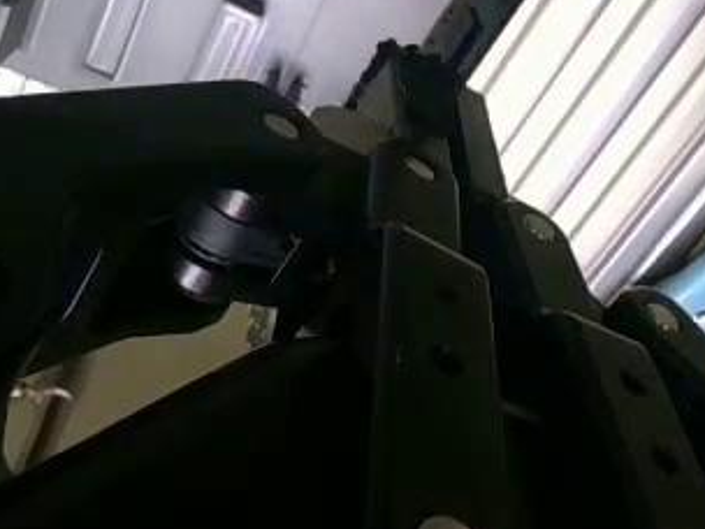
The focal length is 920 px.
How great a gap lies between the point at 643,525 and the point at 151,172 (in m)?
0.06

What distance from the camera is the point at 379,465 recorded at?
69 millimetres

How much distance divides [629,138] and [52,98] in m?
0.36

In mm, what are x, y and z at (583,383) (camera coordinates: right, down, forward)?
(22, 11, 89)

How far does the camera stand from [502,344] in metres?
0.11

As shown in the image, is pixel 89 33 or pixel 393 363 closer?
pixel 393 363

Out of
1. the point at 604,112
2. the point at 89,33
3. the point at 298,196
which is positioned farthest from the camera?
the point at 604,112

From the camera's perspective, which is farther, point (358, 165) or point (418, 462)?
point (358, 165)

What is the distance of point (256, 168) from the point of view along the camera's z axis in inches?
3.99

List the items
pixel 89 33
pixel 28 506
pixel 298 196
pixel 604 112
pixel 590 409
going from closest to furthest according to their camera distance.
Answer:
pixel 28 506
pixel 590 409
pixel 298 196
pixel 89 33
pixel 604 112

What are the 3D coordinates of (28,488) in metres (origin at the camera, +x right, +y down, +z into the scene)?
(-0.022, 0.015, 0.067)

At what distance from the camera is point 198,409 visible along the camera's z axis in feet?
0.26

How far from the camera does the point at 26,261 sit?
7.6 centimetres

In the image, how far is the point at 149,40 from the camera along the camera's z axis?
384mm

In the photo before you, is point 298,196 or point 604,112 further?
point 604,112

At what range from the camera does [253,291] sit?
110 millimetres

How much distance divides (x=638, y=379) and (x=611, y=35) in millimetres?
328

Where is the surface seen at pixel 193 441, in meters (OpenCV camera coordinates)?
(-0.013, 0.014, 0.076)

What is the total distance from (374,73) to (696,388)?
85 millimetres

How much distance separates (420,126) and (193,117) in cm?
4.5

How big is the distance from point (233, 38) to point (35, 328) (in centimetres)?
32.1

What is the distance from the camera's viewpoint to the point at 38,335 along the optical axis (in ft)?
0.24

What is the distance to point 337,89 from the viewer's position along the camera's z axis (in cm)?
39.6
